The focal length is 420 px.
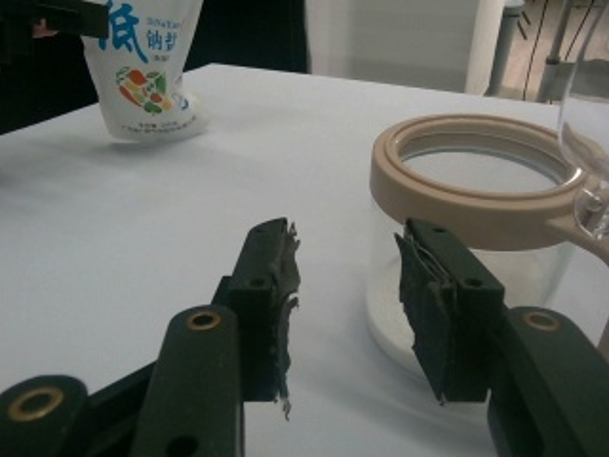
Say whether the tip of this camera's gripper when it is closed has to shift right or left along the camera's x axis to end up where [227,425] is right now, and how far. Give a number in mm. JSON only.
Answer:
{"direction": "left", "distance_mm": 20}

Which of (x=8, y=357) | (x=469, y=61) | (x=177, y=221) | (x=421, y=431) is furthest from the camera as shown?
(x=469, y=61)

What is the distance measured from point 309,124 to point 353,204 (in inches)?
6.29

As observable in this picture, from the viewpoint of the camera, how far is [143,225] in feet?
0.957

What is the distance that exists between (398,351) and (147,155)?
30.2 centimetres

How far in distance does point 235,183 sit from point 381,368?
200mm

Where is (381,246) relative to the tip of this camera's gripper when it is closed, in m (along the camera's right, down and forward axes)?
(0.020, 0.001, 0.054)

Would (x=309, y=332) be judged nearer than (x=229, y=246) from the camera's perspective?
Yes

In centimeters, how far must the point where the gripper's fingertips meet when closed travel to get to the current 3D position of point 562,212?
6.8

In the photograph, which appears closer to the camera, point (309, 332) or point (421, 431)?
point (421, 431)

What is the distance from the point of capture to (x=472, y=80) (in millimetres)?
1785

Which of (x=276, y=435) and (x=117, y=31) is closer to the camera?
(x=276, y=435)

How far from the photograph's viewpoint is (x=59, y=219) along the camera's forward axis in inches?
11.93

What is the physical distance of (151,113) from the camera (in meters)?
0.372

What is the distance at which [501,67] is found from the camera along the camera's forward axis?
88.45 inches

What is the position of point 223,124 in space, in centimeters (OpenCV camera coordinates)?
(-8.5, -10.9, 43.7)

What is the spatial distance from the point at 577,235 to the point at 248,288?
0.322 feet

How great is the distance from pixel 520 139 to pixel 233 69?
0.518 meters

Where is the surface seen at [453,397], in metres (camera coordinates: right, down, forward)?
(0.028, 0.031, 0.077)

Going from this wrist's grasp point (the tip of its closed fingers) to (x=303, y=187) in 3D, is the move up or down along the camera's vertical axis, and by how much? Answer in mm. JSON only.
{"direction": "up", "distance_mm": 38}

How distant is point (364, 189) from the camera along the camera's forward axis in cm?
31.8

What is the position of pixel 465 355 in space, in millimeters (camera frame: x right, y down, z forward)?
(29, 23, 74)

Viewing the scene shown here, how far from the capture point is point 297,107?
1.553 feet

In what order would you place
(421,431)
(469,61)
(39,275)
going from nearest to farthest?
(421,431), (39,275), (469,61)

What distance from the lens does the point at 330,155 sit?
0.370 meters

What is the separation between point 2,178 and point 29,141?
0.256 ft

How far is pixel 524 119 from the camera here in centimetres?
41.3
